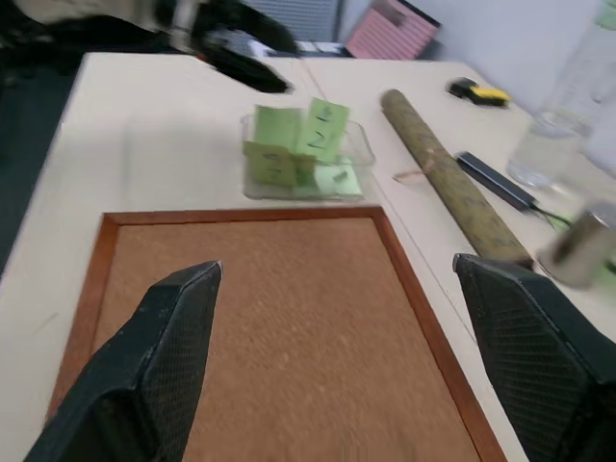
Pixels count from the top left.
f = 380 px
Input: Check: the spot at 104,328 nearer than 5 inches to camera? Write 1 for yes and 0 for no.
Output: 0
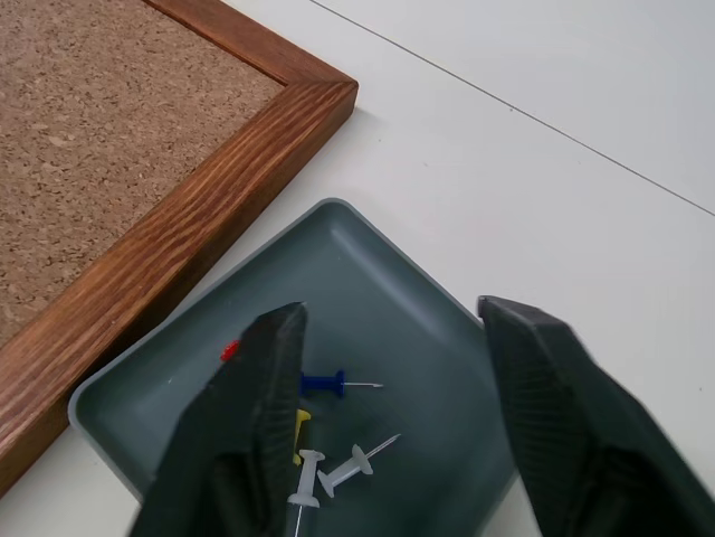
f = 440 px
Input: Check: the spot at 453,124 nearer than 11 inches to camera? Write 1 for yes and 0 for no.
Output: 1
